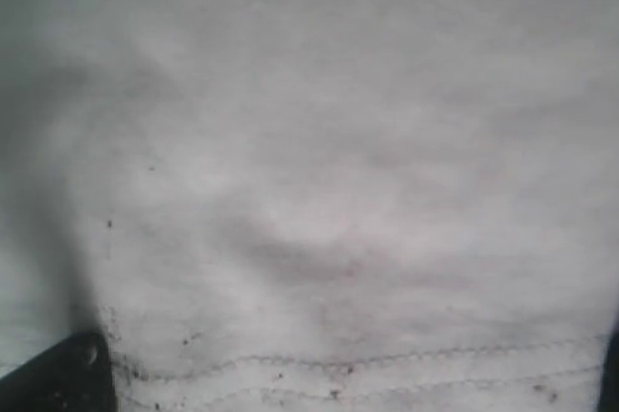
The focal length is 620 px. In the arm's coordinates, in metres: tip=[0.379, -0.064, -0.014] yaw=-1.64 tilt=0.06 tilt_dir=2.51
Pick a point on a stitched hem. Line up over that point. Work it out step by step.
Stitched hem: at (358, 388)
Going straight down, the gripper lands at: (364, 373)
Offset right in the image ≈ -0.001 m
Offset up in the image ≈ -0.004 m
Image right, in the arm's axes = (cos(yaw), sin(yaw)) = (cos(-1.64), sin(-1.64)) = (-0.069, -0.998)
Image up, in the arm's axes = (-sin(yaw), cos(yaw)) = (0.998, -0.069)
Move = offset right · image right + offset up · image up = -0.001 · (-0.069, -0.998) + (-0.004) · (0.998, -0.069) = (-0.004, 0.001) m
Target = tip + move = (0.379, -0.064) + (-0.004, 0.001) = (0.375, -0.063) m
Distance to move = √((-0.004)² + 0.001²) = 0.004 m
Already lined up (within 0.02 m)? 0.004 < 0.02, so yes
